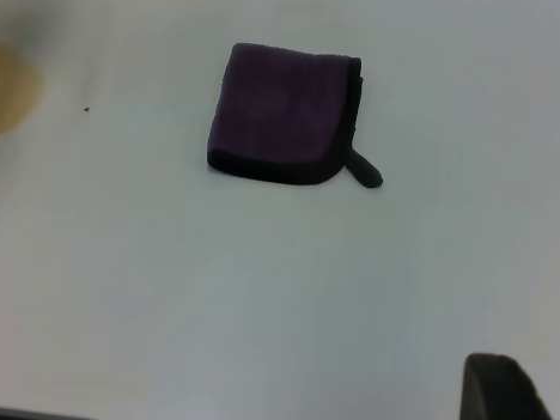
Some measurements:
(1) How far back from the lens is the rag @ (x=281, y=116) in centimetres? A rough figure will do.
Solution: 58 centimetres.
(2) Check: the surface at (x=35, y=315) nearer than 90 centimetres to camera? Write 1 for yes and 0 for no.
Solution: 1
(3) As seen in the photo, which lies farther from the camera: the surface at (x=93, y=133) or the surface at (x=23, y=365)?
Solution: The surface at (x=93, y=133).
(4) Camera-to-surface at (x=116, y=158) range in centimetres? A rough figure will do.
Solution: 56 centimetres.
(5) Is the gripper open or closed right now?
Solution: I can't tell, because only one dark piece that may be part of the gripper shows at the lower right.
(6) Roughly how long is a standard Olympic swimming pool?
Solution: An Olympic swimming pool is 50 metres long.
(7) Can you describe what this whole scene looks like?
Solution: A folded dark purple cloth with black edging and a small black loop or tab lies on a pale, mostly bare surface. A blurry tan, rounded shape is partly visible at the left edge, and a dark object that may be part of the gripper pokes in at the lower right. There is also a tiny dark speck on the surface near the upper left.
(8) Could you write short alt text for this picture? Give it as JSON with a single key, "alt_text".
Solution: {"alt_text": "A folded dark purple cloth with black trim on a pale surface, seen from above"}
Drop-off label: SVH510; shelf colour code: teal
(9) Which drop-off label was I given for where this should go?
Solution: The drop-off label is SVH510.
